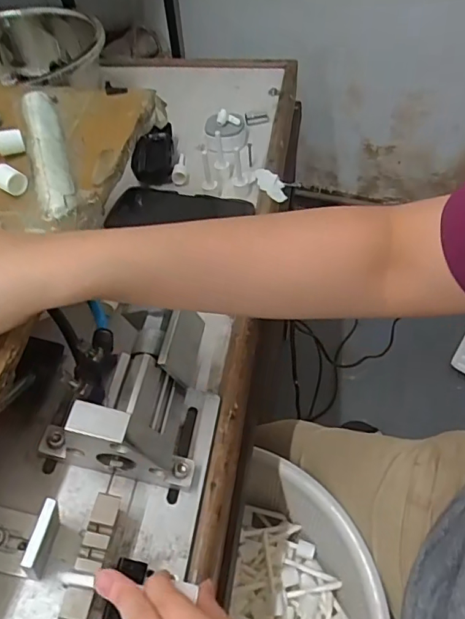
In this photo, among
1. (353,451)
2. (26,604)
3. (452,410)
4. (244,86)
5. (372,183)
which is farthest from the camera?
(372,183)

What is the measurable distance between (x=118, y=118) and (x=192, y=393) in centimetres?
24.7

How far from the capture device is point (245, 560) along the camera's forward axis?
1.843 feet

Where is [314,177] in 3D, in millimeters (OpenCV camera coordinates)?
(278, -449, 1646)

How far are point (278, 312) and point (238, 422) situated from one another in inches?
5.31

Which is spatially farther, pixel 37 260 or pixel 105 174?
pixel 105 174

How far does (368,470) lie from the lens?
54.1 centimetres

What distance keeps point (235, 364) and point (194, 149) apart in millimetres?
378

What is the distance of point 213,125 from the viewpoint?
2.158ft

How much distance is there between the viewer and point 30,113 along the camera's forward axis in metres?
0.42

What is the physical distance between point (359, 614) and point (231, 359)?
31.2 cm

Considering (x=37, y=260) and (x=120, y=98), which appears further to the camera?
(x=120, y=98)

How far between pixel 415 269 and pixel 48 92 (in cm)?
38.1

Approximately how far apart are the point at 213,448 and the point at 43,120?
30.9 cm

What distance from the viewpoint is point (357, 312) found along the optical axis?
1.047ft

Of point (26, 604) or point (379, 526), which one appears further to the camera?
point (379, 526)

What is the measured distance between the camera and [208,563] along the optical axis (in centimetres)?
34.2

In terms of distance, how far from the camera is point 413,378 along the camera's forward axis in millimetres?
1215

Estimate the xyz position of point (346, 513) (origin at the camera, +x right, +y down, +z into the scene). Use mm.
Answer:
(121, 218, 517)

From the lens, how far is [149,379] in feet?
1.11

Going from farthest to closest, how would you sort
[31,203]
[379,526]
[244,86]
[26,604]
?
[244,86] → [379,526] → [31,203] → [26,604]

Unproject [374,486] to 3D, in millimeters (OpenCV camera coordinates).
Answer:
(153, 191, 522)

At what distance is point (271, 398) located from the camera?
37.31 inches
